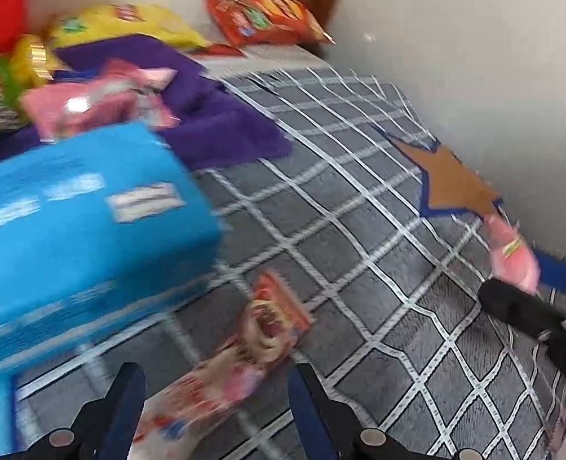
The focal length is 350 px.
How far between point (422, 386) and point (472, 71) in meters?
0.456

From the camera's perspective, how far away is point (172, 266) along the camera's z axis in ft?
0.419

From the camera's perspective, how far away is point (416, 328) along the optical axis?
0.192 metres

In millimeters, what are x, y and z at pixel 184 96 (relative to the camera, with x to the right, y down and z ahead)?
(-70, -104, 243)

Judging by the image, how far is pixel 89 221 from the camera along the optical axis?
113 mm

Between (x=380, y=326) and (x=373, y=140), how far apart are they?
0.660 feet

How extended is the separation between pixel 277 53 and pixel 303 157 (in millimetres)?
266

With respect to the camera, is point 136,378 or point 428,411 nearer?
point 136,378

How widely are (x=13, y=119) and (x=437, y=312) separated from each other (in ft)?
1.087

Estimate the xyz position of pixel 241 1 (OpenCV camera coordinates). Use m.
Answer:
(-0.043, -0.345, 0.435)

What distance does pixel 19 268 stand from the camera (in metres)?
0.093

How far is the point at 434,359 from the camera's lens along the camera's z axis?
18.0cm

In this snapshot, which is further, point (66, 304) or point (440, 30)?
point (440, 30)

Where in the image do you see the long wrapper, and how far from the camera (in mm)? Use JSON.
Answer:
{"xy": [222, 387], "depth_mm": 128}

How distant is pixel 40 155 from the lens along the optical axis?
0.125m

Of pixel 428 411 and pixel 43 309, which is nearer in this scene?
pixel 43 309

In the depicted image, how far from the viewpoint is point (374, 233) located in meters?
0.238

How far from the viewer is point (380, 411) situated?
147 millimetres
